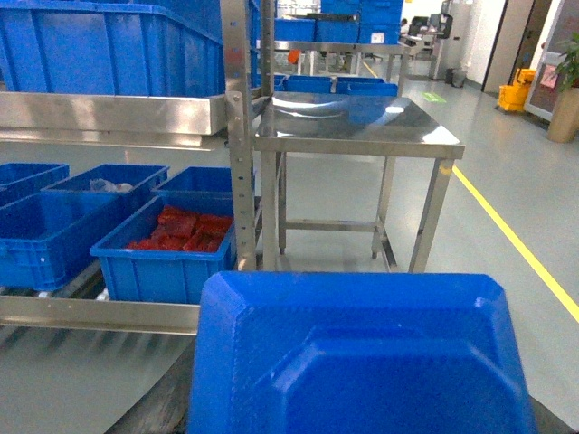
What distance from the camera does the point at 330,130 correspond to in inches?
40.45

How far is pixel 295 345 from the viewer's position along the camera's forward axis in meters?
0.069

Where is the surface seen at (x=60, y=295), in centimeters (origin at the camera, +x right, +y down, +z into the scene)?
(-67.0, 19.5, 102.4)

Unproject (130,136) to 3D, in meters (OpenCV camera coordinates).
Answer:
(-0.340, -0.181, 0.739)

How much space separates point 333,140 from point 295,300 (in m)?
0.916

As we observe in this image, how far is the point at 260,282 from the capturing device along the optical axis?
0.254 feet

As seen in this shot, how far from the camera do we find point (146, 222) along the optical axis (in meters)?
1.266

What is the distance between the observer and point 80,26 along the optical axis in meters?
0.665

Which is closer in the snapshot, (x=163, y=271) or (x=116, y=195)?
(x=163, y=271)

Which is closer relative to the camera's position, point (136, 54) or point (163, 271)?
point (136, 54)

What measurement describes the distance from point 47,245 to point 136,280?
0.263 meters

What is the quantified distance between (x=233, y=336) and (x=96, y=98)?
0.783m

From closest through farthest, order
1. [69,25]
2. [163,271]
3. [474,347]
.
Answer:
[474,347] < [69,25] < [163,271]

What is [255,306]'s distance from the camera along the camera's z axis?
0.070 meters

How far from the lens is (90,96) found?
70.0cm

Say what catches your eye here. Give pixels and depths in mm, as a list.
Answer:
- bins (176, 262): 978 mm

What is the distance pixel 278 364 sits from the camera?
6.5 centimetres

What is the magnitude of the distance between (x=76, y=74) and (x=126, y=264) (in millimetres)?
489
